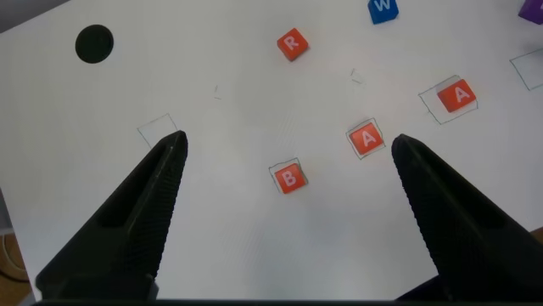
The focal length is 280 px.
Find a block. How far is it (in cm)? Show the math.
Location: (293, 45)
Edge pixels: (282, 52), (302, 36)
Apparent span = sqrt((302 - 282)^2 + (52 - 36)^2) = 26 px
Actual span: about 3.3 cm
Distance = focal length * actual span / apparent span = 280 * 3.3 / 26 = 35.5 cm
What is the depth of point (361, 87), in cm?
35.9
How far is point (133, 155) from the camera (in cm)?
37.4
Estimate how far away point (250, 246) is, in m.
0.349
